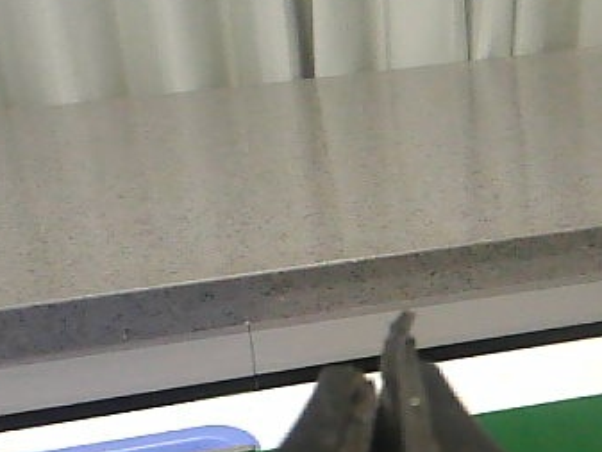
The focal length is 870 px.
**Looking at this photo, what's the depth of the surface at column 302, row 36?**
Around 122.1 centimetres.

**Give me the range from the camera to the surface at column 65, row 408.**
Its depth is about 65.4 centimetres.

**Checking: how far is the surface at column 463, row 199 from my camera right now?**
Roughly 70.8 centimetres from the viewpoint.

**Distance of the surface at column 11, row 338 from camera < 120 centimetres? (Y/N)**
Y

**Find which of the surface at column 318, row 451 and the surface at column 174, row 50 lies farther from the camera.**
the surface at column 174, row 50

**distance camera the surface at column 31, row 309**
Estimated at 61.4 centimetres.

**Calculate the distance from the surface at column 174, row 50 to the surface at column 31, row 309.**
~63.9 centimetres

